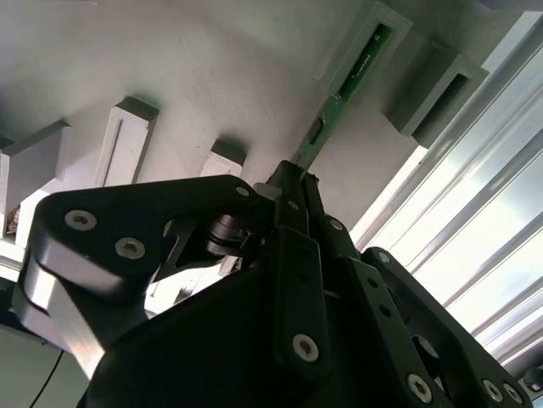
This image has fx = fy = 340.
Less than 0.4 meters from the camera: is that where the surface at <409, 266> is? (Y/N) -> Y
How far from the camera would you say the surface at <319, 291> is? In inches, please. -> about 3.2 inches
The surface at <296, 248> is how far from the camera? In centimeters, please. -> about 9.1 centimeters
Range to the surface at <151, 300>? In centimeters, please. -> about 24.2 centimeters
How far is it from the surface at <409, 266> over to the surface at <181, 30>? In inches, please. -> about 7.3 inches
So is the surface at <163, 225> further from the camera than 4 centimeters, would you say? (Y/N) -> Y
